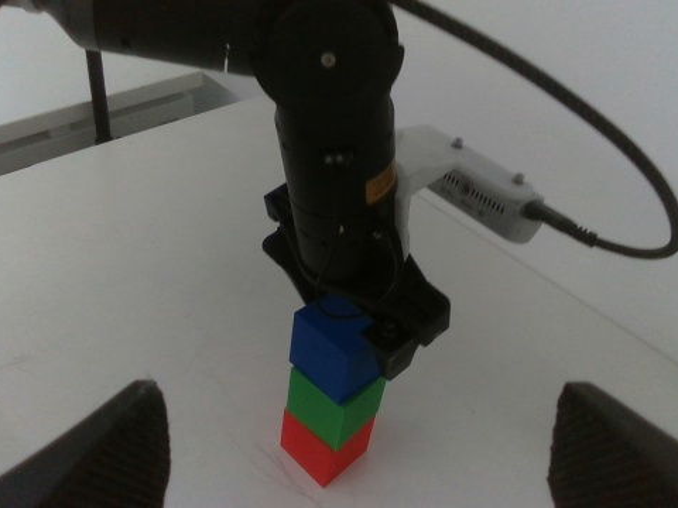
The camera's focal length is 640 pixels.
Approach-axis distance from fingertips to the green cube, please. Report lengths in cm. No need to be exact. about 27 cm
